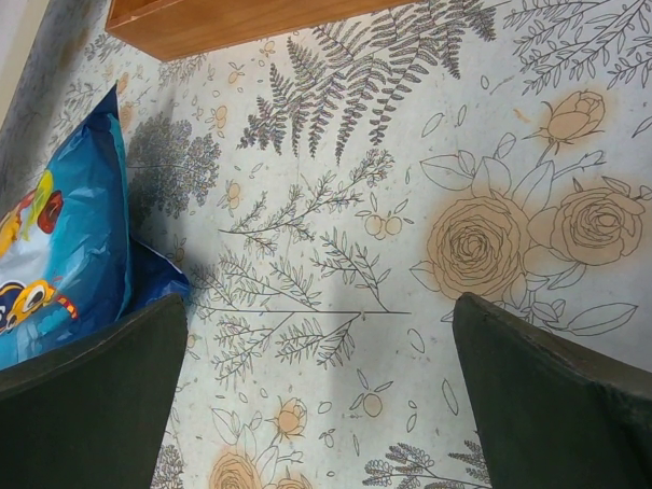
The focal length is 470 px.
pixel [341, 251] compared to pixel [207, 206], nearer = Pixel [341, 251]
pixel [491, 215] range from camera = 18 cm
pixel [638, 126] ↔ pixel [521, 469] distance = 12 cm
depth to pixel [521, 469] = 10 cm
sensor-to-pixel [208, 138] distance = 31 cm
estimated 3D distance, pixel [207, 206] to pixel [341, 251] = 11 cm
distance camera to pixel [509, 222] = 17 cm
